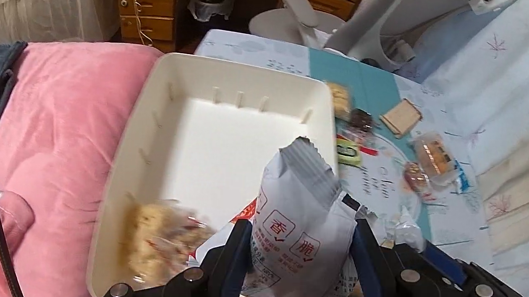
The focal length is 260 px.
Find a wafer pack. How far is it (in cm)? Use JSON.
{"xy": [401, 119], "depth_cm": 50.3}
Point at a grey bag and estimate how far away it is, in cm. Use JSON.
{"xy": [300, 238], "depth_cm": 9.3}
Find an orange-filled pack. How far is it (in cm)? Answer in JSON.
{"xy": [434, 154], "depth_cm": 45.1}
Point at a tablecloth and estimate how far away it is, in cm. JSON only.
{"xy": [447, 225], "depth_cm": 43.6}
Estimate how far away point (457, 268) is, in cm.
16.9
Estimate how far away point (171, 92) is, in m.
0.35
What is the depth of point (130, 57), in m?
0.51
